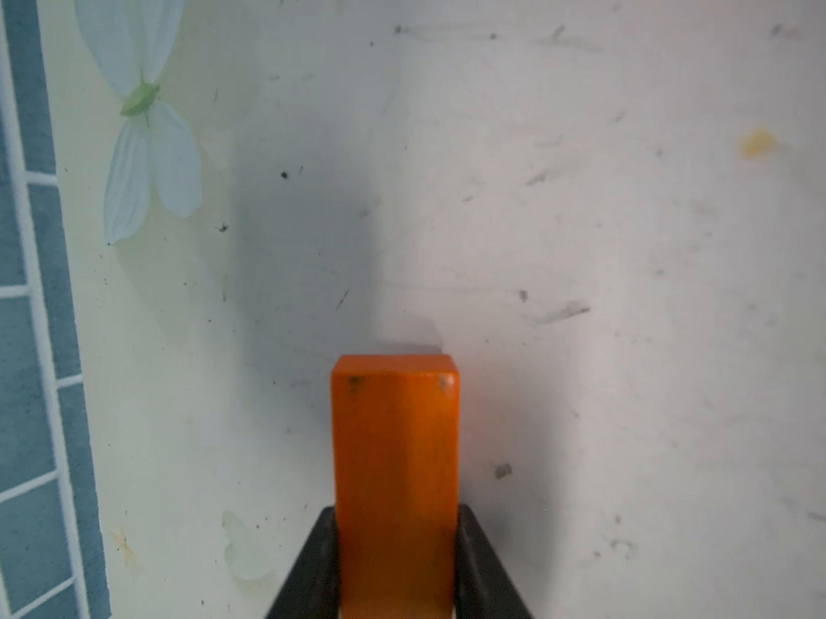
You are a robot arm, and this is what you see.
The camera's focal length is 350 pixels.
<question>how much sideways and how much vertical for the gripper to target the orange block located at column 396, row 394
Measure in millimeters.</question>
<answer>Right by 1 millimeter and up by 41 millimeters.</answer>
